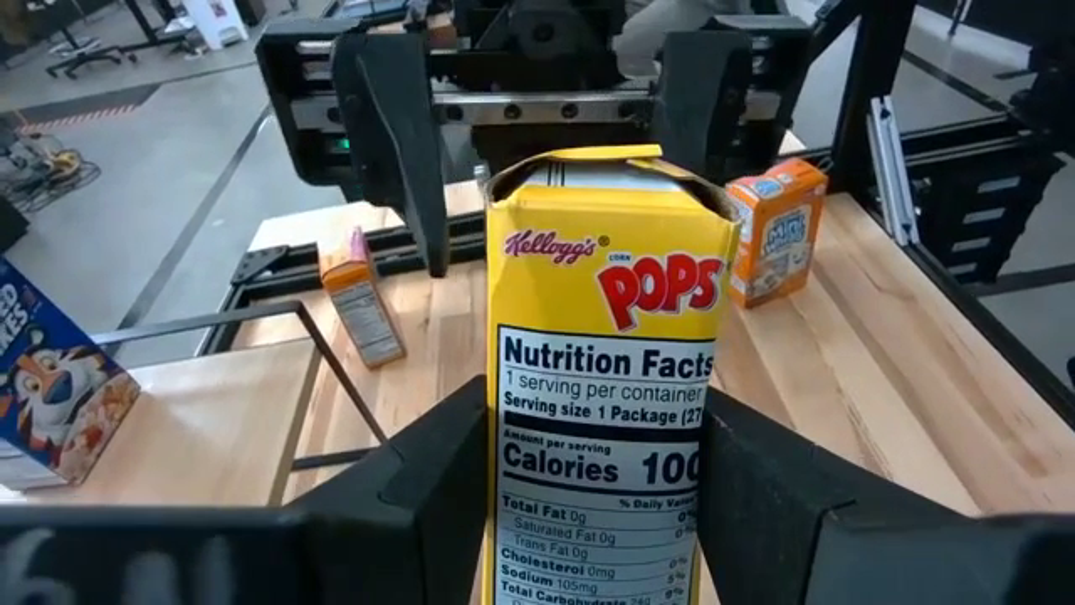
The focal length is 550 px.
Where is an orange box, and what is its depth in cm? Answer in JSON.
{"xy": [348, 276], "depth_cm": 47.5}
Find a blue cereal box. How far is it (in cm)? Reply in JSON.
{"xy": [69, 394], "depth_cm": 31.4}
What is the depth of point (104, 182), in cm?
316.5
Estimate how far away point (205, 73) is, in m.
4.420
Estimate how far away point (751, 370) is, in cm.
47.5
